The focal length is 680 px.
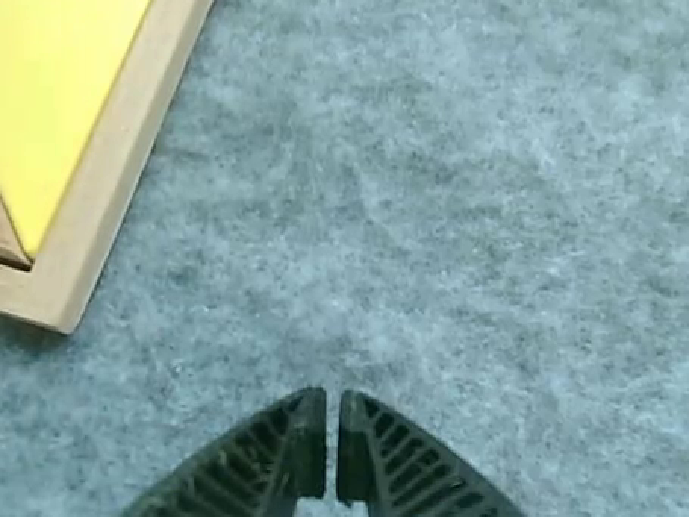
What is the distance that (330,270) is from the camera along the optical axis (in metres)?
0.152

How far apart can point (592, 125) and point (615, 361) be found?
55mm

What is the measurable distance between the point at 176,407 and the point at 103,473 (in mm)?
19

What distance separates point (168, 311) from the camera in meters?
0.151

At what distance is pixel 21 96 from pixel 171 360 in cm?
6.8

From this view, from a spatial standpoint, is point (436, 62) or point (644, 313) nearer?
point (644, 313)

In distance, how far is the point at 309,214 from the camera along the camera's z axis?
156 millimetres

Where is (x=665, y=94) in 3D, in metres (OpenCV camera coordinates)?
(0.076, -0.039, 0.161)

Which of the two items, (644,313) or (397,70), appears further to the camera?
(397,70)

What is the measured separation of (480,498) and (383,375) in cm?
5.2

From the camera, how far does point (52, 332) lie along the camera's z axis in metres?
0.150

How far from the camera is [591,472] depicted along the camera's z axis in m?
0.137

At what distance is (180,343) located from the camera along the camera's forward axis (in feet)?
0.487

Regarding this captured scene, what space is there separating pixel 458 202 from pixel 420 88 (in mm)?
30

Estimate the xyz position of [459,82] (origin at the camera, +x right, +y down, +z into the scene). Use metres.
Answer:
(0.027, -0.042, 0.163)

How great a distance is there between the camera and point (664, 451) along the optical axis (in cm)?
13.8

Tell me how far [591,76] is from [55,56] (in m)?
0.124

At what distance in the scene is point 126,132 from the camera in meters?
0.154

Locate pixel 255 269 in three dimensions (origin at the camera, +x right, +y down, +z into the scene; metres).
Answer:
(-0.020, 0.002, 0.153)

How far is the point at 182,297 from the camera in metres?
0.151
